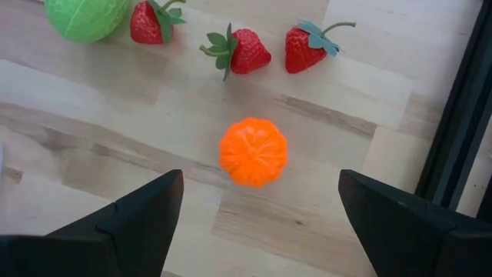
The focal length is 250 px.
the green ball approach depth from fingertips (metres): 0.093
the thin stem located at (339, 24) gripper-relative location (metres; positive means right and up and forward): 0.067, 0.071, 0.128
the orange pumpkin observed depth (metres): 0.174
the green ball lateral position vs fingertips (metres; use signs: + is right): -0.121
